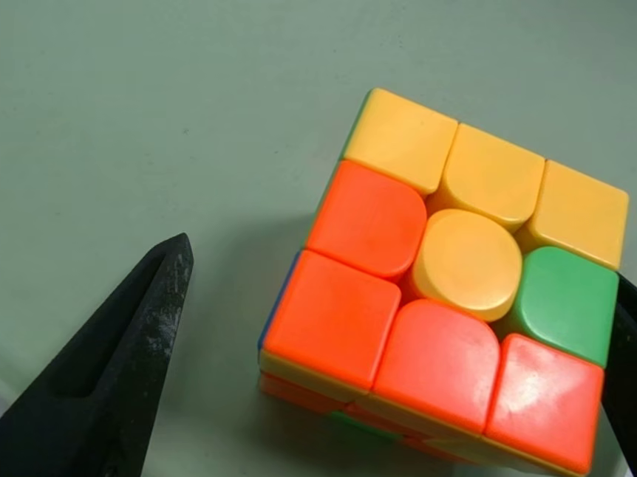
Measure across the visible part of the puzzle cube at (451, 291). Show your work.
Real span ≈ 5.4 cm
Endpoints: (309, 235), (607, 354)
Span in pixels = √((607 - 309)² + (354 - 235)²) = 321 px
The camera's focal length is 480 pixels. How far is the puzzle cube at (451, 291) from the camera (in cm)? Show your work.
Depth = focal length · real span / span in pixels = 480 · 5.4 / 321 = 8.1 cm
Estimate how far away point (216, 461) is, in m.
0.115
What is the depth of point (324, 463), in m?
0.119
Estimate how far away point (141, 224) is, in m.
0.132
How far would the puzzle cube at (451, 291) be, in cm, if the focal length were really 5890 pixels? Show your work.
Depth = focal length · real span / span in pixels = 5890 · 5.4 / 321 = 99.1 cm
